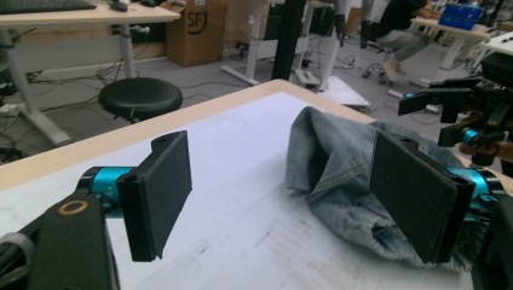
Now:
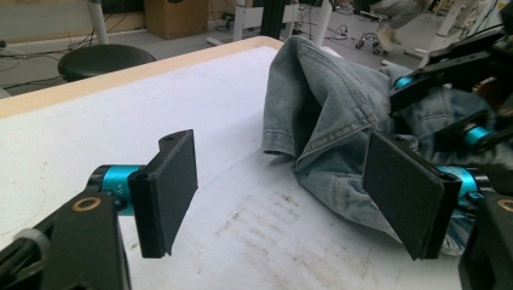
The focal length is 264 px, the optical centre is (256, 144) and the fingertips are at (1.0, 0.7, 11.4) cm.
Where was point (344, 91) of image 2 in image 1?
[343, 148]
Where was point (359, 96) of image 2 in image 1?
[354, 151]
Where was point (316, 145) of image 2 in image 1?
[324, 184]
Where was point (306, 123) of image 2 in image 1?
[317, 167]
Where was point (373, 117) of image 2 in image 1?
[363, 166]
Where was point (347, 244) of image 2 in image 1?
[345, 256]
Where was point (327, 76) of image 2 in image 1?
[331, 137]
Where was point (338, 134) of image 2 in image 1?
[339, 178]
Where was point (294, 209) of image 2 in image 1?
[308, 230]
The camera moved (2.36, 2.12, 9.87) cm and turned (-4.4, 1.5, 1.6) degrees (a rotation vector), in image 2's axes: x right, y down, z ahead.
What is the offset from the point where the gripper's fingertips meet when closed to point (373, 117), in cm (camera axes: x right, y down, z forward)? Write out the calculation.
Same point in image 1: (363, 166)
Lens distortion: small
Without the rotation = (363, 166) rotated by (4.4, -1.5, -1.6) degrees = (355, 143)
Disparity in y = 143 − 117 = 26 px
Pixels from centre = 143 − 144 = -1 px
Depth = (focal length × move down − pixels from centre × move ahead) / disparity = (264 × 2.12 − (-1) × 9.87) / 26 = (559.68 − (-9.87)) / 26 = 569.55 / 26 = 21.9 cm
Right of the camera = (x − centre x) × depth / focal length = (373 − 256) × 21.9 / 264 = 9.7 cm
Down from the camera = (y − centre y) × depth / focal length = (117 − 144) × 21.9 / 264 = -2.2 cm
From the fingertips = (right, down, depth) − fingertips = (9.7, -2.2, 21.9) − (1.0, 0.7, 11.4) = (8.7, -2.9, 10.5) cm
If I closed now, would that point be between the fingertips? no
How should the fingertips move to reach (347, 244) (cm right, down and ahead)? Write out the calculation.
Same point in image 1: (345, 256)
Lens distortion: small
Without the rotation = (345, 256) rotated by (4.4, -1.5, -1.6) degrees = (338, 230)
Disparity in y = 230 − 244 = -14 px
Pixels from centre = 230 − 144 = 86 px
Depth = (focal length × move down − pixels from centre × move ahead) / disparity = (264 × 2.12 − 86 × 9.87) / (-14) = (559.68 − 848.82) / (-14) = -289.14 / (-14) = 20.7 cm
Right of the camera = (x − centre x) × depth / focal length = (347 − 256) × 20.7 / 264 = 7.1 cm
Down from the camera = (y − centre y) × depth / focal length = (244 − 144) × 20.7 / 264 = 7.8 cm
From the fingertips = (right, down, depth) − fingertips = (7.1, 7.8, 20.7) − (1.0, 0.7, 11.4) = (6.1, 7.1, 9.3) cm
If I closed now, would that point be between the fingertips? no
